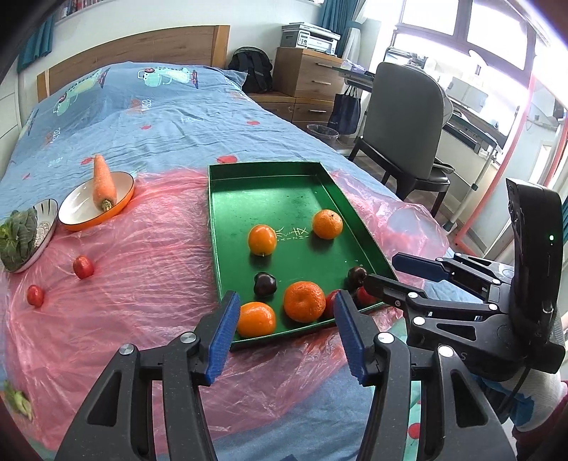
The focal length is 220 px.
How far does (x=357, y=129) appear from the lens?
163.2 cm

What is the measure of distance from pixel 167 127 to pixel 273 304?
653 millimetres

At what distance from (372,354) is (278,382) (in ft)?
0.476

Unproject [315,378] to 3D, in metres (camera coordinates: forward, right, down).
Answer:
(0.171, 0.028, 0.128)

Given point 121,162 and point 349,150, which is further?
point 349,150

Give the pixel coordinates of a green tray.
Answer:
(216, 212)

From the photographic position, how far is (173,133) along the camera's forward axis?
52.4 cm

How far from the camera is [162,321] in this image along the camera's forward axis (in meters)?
0.194

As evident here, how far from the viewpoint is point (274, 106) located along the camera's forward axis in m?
1.401

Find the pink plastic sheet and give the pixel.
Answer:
[149, 277]

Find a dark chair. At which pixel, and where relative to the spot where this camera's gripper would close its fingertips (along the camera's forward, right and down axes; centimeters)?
(401,117), offset (57.0, 47.9, -53.8)

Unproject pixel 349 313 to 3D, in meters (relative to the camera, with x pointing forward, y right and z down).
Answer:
(0.094, 0.030, 0.034)

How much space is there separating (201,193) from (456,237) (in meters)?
1.557

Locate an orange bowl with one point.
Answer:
(82, 216)

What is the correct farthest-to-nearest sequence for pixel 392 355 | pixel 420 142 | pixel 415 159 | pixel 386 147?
pixel 386 147
pixel 415 159
pixel 420 142
pixel 392 355

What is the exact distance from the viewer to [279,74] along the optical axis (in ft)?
4.664

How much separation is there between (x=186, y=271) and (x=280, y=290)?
11.6 cm

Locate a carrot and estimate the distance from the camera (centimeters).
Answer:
[104,179], 28.1 centimeters

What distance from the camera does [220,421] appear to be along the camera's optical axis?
140 millimetres

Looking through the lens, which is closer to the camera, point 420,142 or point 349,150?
point 420,142

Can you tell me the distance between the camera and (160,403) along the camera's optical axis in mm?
137

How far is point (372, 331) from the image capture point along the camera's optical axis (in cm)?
8.1
